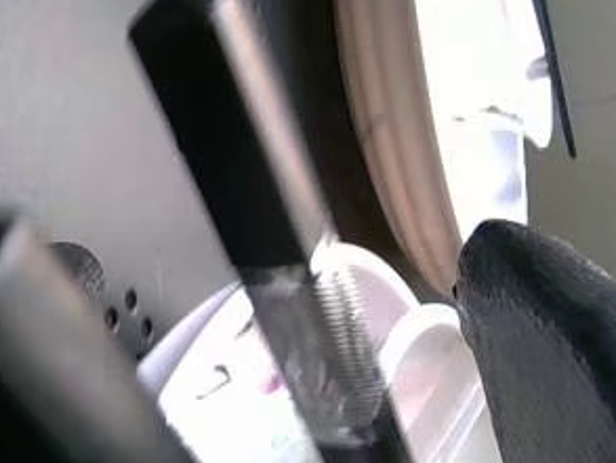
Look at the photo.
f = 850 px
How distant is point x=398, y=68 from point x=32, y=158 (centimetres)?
14.2 cm.
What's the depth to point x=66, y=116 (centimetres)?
15.6 cm.
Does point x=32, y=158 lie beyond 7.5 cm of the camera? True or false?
True.
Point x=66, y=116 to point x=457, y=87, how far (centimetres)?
18.4 cm.
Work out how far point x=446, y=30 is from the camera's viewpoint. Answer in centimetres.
28.8 cm.
